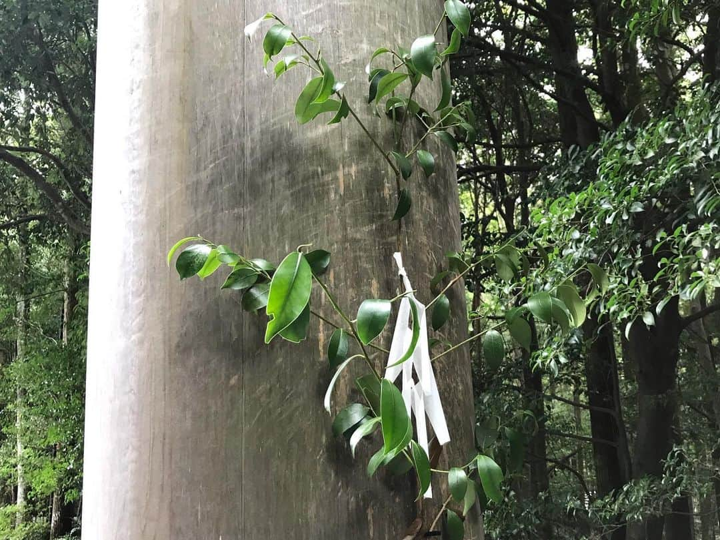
- Longest dimension, the hanging white ribbon vs the green leaf located at (288, 294): which is greater? Use a full sentence.
- Going by longest dimension, the larger of the hanging white ribbon and the green leaf located at (288, 294) is the hanging white ribbon.
- I need the width of the green leaf located at (288, 294). Use a full sentence.
- The green leaf located at (288, 294) is roughly 1.5 inches across.
- Find which of the hanging white ribbon and the green leaf located at (288, 294) lies farther from the camera. Use a full sentence.
- Of the pair the hanging white ribbon and the green leaf located at (288, 294), the one farther out is the hanging white ribbon.
